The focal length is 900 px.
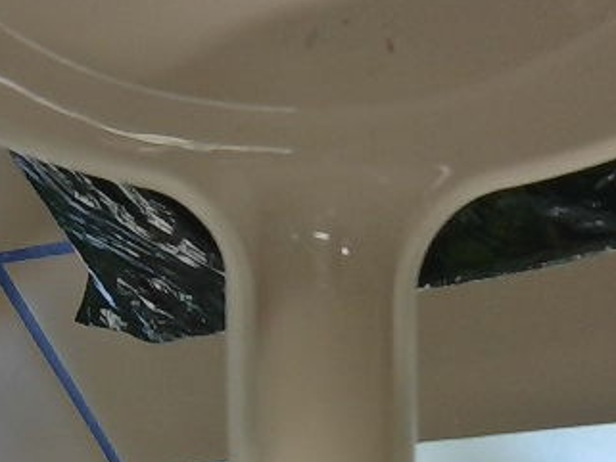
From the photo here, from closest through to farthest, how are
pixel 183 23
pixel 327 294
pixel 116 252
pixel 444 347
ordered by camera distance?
1. pixel 327 294
2. pixel 183 23
3. pixel 116 252
4. pixel 444 347

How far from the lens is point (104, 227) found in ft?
1.46

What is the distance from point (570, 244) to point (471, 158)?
27.2cm

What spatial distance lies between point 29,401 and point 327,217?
59.4cm

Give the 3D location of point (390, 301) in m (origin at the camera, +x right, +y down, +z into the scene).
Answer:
(0.013, 0.011, 0.144)

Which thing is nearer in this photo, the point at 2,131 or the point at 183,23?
the point at 2,131

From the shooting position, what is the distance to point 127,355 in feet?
2.12

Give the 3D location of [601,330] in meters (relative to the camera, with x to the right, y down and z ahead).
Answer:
(0.197, 0.067, 0.611)

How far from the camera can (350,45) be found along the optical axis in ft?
0.66

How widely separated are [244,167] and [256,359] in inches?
1.30

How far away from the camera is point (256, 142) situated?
175mm

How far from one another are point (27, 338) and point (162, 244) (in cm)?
23.8

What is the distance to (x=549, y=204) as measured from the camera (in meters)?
0.42

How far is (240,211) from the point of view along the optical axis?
149mm

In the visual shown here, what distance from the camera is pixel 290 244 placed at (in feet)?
0.48

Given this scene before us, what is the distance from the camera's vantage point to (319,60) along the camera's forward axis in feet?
0.66

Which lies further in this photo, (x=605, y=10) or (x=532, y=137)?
(x=605, y=10)

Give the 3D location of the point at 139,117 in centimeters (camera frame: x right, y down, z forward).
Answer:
(-3.3, -2.2, 17.8)

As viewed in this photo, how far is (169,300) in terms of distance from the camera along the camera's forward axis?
1.543 feet

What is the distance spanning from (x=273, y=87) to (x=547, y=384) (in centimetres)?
50.0

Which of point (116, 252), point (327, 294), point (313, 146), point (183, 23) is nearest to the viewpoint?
point (327, 294)

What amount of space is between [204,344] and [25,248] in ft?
0.46

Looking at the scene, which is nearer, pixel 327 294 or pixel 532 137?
pixel 327 294
